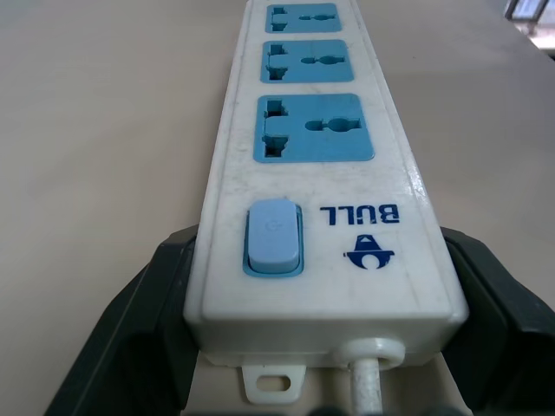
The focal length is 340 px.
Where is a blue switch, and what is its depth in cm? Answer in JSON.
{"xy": [273, 237], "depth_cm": 7.1}
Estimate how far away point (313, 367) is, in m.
0.084
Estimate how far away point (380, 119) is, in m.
0.102
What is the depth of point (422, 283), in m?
0.067
